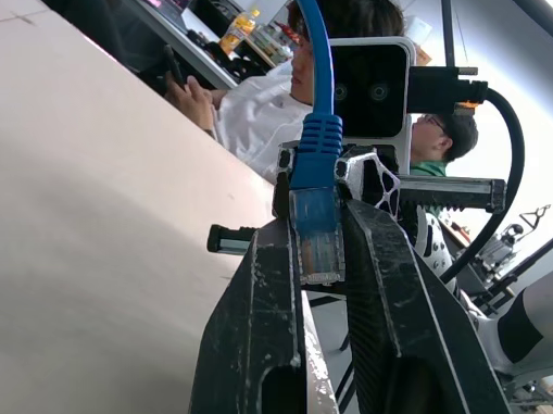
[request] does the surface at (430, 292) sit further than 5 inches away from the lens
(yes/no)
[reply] no
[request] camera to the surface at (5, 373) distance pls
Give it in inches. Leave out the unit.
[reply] 6.3
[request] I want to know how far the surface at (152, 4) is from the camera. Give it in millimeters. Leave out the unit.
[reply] 1178
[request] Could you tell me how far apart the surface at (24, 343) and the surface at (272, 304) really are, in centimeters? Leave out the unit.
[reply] 15.5
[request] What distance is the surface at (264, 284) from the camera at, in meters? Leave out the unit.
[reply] 0.069
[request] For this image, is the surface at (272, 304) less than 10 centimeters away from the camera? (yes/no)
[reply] yes
